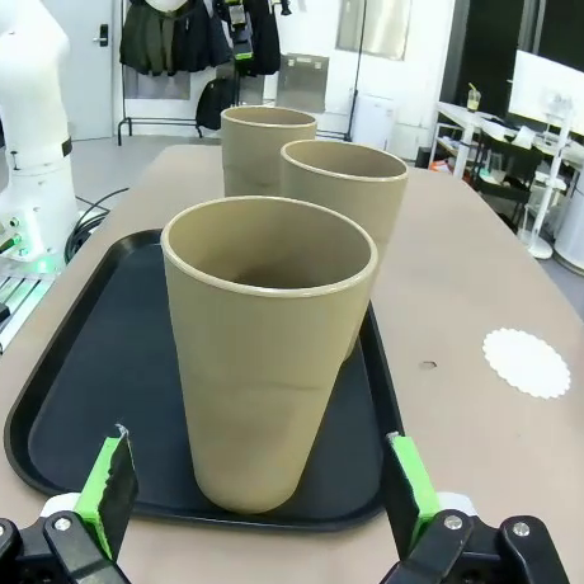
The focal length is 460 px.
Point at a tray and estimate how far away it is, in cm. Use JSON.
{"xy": [107, 371], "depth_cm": 33.6}
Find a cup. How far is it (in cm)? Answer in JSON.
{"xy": [269, 273], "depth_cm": 23.4}
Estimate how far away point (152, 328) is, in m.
0.382
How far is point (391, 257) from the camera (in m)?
0.522
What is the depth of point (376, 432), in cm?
30.6
